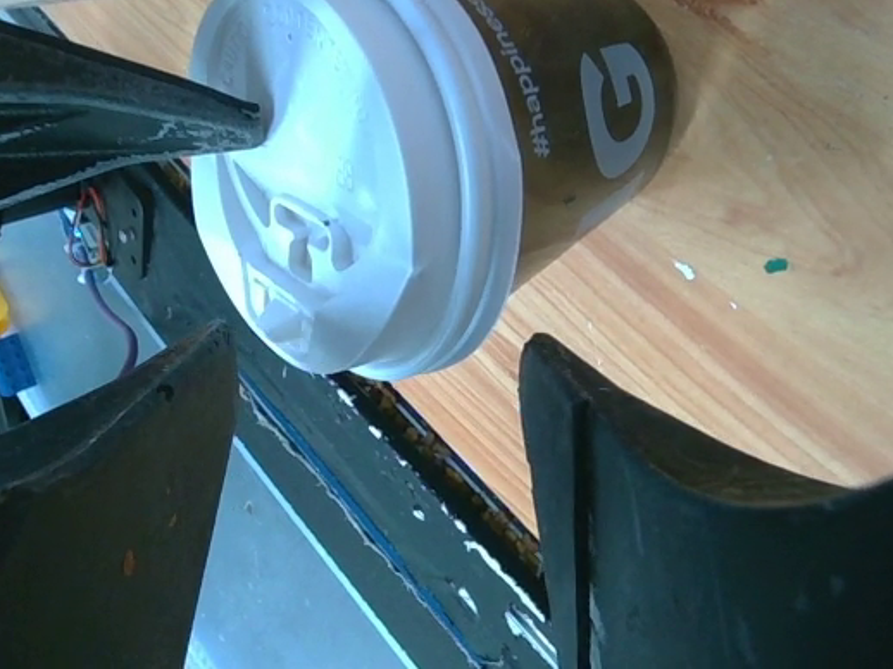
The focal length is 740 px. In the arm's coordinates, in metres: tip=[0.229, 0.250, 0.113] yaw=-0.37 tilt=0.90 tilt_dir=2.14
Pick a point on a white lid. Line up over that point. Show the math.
White lid: at (361, 242)
Spot straight below the gripper: (377, 340)
Gap right in the image: about 0.003 m
Gap up in the image: about 0.024 m
Image right, in the arm's axes = (cos(yaw), sin(yaw)) = (cos(-0.37), sin(-0.37)) = (0.932, -0.362)
Image up, in the arm's axes = (-sin(yaw), cos(yaw)) = (0.362, 0.932)
Move = gap right * image right + gap up * image up = 0.003 * (0.932, -0.362) + 0.024 * (0.362, 0.932) = (0.011, 0.021) m
Goal = tip + move = (0.229, 0.250) + (0.011, 0.021) = (0.240, 0.271) m
Distance to move = sqrt(0.011^2 + 0.021^2) = 0.024 m
Lined up before the move (within 0.02 m)? 0.024 >= 0.02, so no
